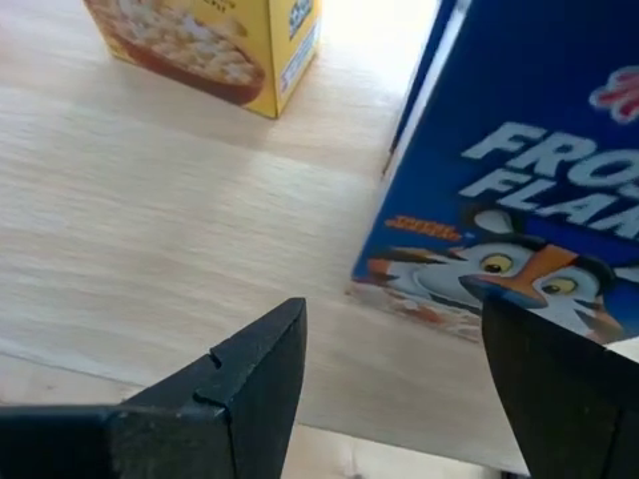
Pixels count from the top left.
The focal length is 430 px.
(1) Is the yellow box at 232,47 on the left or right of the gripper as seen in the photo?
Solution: left
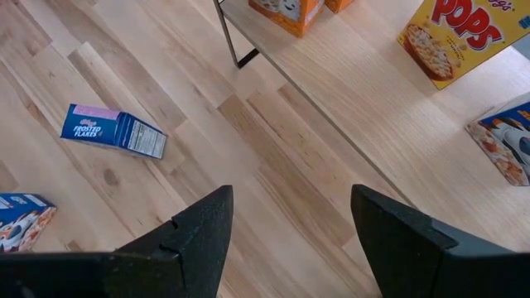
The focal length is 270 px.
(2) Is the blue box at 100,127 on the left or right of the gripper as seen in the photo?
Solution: left
